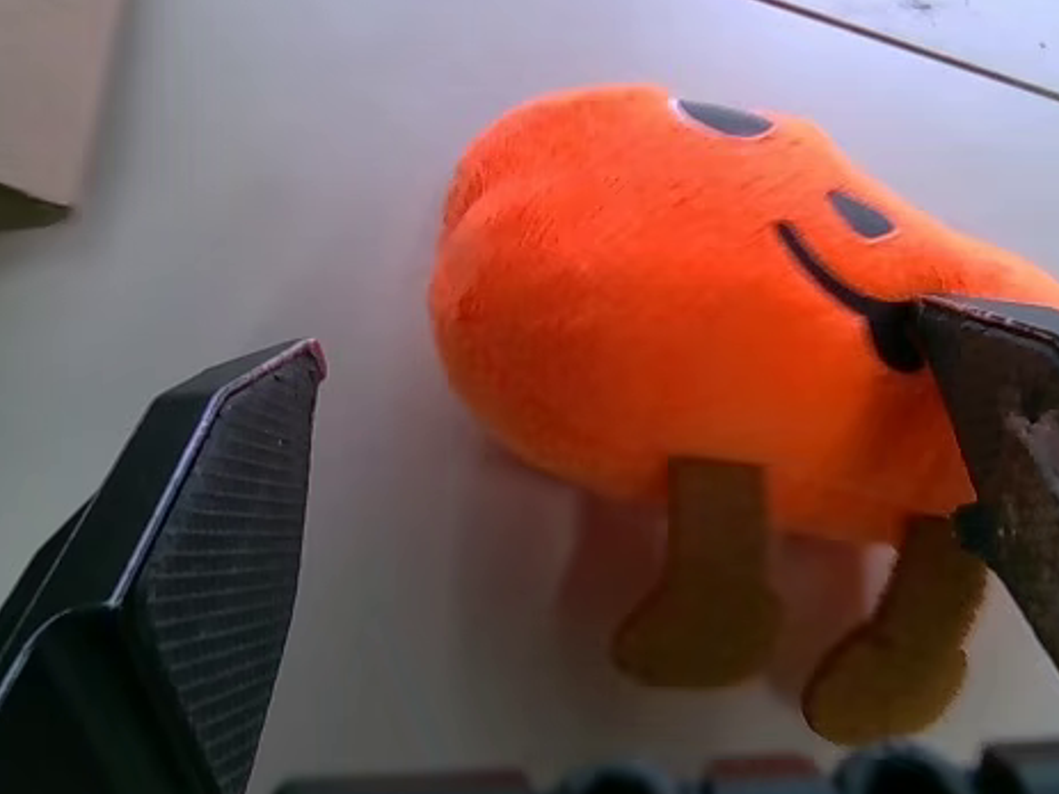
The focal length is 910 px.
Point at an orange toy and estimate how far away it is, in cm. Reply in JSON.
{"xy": [703, 321], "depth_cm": 10.6}
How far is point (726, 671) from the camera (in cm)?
10.9
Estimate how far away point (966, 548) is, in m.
0.097
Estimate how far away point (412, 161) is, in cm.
16.2
